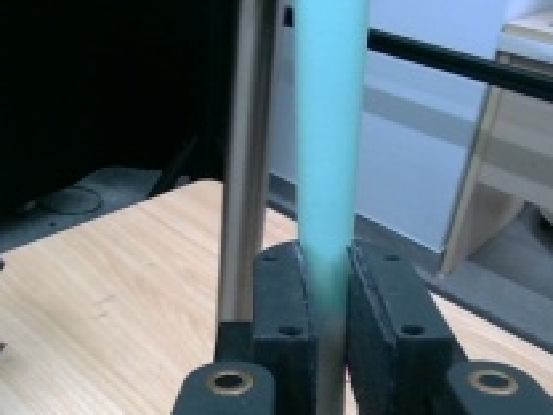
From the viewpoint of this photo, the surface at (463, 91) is 1532 mm away.
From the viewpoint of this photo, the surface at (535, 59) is 1366 mm away.
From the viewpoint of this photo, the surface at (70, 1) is 1537 mm away.
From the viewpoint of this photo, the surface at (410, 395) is 75 mm away.
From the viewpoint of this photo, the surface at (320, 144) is 92 mm away.
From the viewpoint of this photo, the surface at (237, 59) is 215 mm away.
